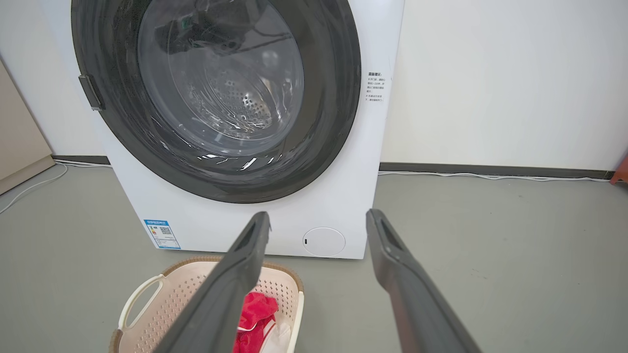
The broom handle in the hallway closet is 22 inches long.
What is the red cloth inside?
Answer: The red cloth is inside a laundry basket on the floor.
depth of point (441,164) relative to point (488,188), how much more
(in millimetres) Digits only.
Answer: 151
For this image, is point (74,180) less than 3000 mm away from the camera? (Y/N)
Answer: Y
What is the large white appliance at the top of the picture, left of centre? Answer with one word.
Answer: Washer
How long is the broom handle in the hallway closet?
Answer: The broom handle in the hallway closet is 22 inches long.
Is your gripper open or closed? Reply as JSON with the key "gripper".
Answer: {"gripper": "open"}
